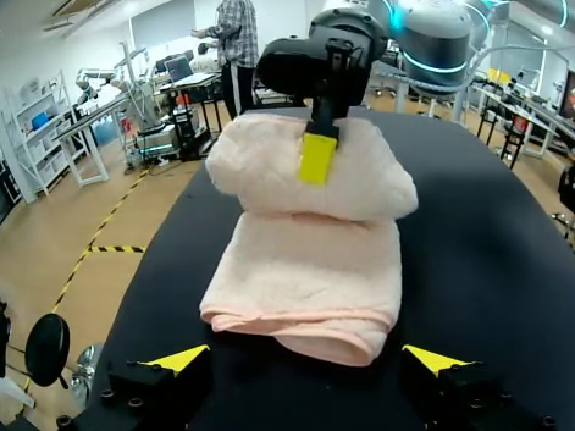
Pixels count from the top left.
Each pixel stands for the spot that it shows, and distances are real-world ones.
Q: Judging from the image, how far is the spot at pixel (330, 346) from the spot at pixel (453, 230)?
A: 23.6 centimeters.
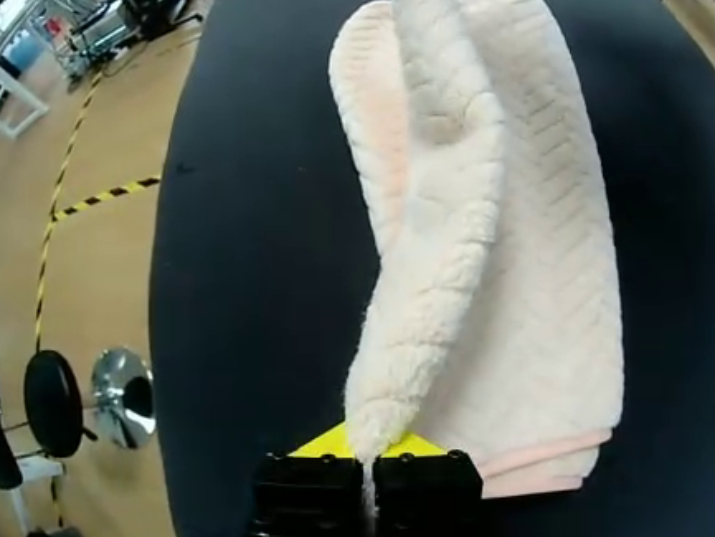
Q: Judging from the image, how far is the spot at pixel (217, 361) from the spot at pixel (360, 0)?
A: 34.8 centimeters.
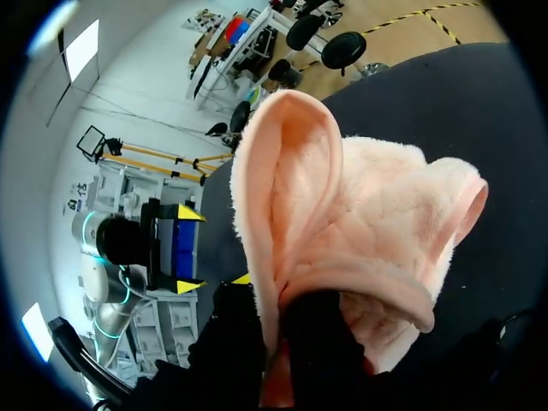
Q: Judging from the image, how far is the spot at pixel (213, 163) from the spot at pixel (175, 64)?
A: 179.8 centimeters.
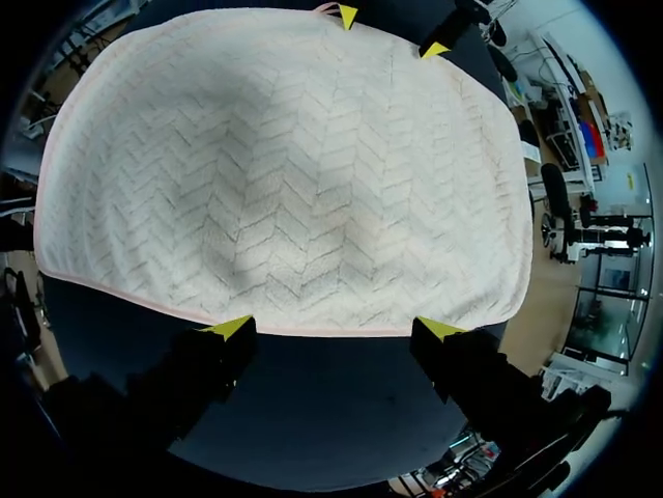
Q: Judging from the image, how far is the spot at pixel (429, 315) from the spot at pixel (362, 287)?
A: 7.7 centimeters.
